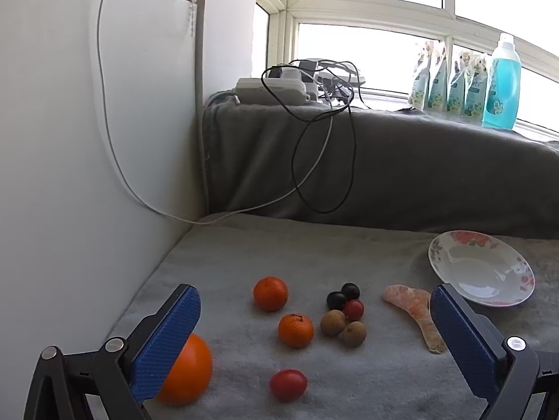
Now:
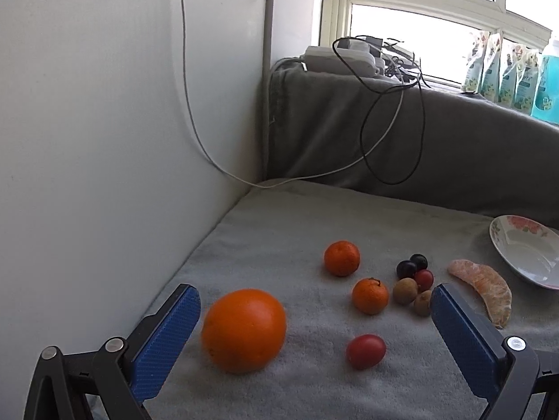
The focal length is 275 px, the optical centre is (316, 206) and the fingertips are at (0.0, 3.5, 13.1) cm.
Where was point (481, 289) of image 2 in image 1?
[416, 315]
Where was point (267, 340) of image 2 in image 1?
[193, 377]
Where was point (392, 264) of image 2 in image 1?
[324, 296]
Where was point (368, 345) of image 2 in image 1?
[289, 380]
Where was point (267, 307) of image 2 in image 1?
[193, 347]
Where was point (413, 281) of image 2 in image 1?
[340, 313]
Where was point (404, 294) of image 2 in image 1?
[331, 326]
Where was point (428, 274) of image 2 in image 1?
[357, 304]
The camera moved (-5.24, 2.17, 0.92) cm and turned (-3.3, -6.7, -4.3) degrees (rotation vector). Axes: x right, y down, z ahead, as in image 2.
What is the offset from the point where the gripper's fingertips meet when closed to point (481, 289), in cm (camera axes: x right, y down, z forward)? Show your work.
Match in image 1: (416, 315)
Lens distortion: too large to triangulate
Depth ≈ 26.6 cm
Right of the camera ≈ 19.2 cm
Down from the camera ≈ 9.6 cm
From the fingertips = (right, down, depth) - fingertips = (19.2, 9.6, 26.6) - (0.0, 3.5, 13.1) = (19.2, 6.1, 13.5) cm
Would the fingertips close on that exact spot? no
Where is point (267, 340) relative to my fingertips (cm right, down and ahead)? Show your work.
Match in image 1: (193, 377)
Lens distortion: too large to triangulate
Depth ≈ 17.9 cm
Right of the camera ≈ -3.5 cm
Down from the camera ≈ 9.6 cm
From the fingertips = (right, down, depth) - fingertips = (-3.5, 9.6, 17.9) - (0.0, 3.5, 13.1) = (-3.5, 6.1, 4.8) cm
Would the fingertips close on that exact spot? no
